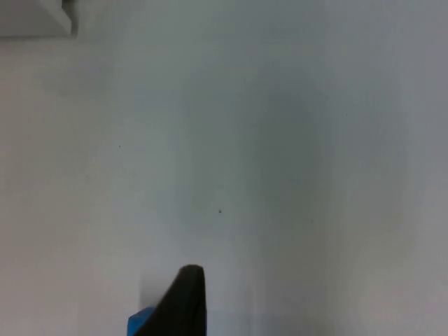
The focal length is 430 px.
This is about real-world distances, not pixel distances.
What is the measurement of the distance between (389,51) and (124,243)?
0.273 meters

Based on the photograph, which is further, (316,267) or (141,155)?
(141,155)

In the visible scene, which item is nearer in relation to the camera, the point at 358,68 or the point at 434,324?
the point at 434,324

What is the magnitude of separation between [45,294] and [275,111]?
239 millimetres

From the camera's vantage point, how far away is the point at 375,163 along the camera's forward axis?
0.348 metres

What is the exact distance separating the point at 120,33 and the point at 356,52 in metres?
0.205

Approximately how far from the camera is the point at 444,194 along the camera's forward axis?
34.1 cm

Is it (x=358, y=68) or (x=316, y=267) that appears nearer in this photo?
(x=316, y=267)

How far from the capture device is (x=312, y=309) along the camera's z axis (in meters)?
0.332

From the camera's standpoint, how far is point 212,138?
0.359 meters

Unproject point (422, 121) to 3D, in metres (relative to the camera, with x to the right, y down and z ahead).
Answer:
(0.163, -0.048, 0.351)

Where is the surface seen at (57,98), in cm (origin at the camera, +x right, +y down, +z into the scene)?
(-14.3, -7.1, 37.3)

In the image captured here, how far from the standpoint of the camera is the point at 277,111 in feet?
1.180

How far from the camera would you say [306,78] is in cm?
36.3

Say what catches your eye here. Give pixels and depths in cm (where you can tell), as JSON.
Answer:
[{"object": "blue block", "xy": [140, 324]}, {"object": "cabinet", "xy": [42, 21], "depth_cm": 34.6}]

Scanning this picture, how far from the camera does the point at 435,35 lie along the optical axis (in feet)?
1.190

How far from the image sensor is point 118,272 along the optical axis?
13.58 inches

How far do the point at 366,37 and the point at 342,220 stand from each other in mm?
158
